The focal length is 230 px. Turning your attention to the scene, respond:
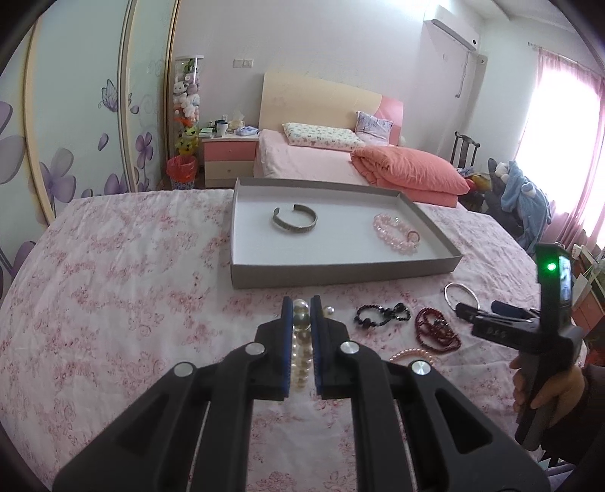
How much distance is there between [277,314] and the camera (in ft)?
0.723

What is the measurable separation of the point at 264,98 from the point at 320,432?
2.187m

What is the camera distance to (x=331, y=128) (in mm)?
1946

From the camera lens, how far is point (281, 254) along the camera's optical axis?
0.943 ft

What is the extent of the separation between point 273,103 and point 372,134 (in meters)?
0.992

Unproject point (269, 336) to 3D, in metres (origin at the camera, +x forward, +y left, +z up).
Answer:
(0.082, 0.012, -0.033)

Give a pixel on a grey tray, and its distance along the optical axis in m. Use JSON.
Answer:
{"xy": [340, 273], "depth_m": 0.247}

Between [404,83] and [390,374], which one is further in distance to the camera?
[404,83]

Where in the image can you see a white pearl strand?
(301, 341)

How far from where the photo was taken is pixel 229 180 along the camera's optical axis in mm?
1889

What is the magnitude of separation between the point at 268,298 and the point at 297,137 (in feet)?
5.473

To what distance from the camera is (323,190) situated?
411 mm

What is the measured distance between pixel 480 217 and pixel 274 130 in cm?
188.7

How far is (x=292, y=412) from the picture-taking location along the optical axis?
0.148 meters

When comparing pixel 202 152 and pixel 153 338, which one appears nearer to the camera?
pixel 153 338

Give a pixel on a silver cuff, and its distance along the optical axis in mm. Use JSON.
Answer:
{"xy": [295, 221], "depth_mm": 346}

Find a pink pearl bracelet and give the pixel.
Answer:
(410,354)

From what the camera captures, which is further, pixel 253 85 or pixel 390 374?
pixel 253 85

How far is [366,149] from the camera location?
4.564 ft

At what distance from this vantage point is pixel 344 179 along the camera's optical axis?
1.321 meters

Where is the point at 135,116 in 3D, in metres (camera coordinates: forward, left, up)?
(1.046, 1.085, 0.850)

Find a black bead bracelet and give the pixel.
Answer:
(382,314)

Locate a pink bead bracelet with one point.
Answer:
(395, 235)
